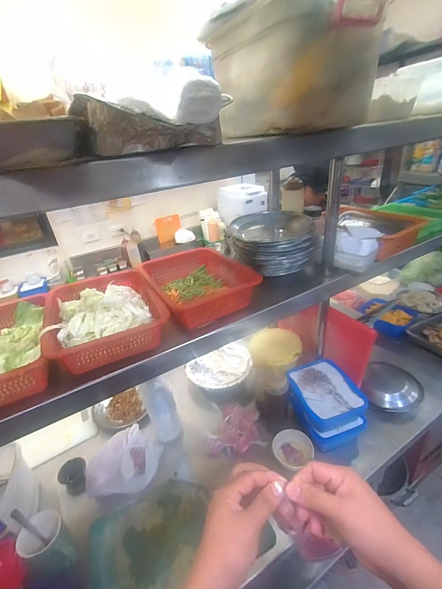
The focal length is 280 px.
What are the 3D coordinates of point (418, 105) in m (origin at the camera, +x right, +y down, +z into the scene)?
(0.686, -0.657, 0.976)

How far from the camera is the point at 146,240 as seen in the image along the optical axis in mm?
2198

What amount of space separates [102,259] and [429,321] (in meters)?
2.035

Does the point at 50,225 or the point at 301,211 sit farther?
the point at 50,225

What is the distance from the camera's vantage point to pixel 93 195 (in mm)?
428

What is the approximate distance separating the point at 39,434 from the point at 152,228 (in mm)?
1661

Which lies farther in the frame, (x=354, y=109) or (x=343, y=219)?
(x=343, y=219)

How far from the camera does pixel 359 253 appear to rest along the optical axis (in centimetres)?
75.8

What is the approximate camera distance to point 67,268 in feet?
6.709

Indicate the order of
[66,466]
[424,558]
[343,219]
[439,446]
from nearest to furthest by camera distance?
1. [424,558]
2. [66,466]
3. [343,219]
4. [439,446]

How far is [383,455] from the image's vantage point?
81.1cm

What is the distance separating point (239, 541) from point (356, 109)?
0.692 meters

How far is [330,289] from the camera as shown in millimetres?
797

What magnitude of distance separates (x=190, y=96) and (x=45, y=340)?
1.467ft

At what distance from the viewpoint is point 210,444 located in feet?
2.715

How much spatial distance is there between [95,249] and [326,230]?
1.821 meters

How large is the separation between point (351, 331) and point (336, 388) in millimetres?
180

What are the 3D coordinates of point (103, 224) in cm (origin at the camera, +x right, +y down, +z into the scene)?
(-85.8, -51.0, 205.2)

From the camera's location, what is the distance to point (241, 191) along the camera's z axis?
219.8cm

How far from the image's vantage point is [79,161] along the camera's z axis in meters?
0.362

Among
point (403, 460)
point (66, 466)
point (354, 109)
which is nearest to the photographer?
point (354, 109)

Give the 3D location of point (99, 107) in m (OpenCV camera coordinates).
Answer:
(-0.149, -0.230, 0.346)

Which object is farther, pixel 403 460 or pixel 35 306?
pixel 403 460
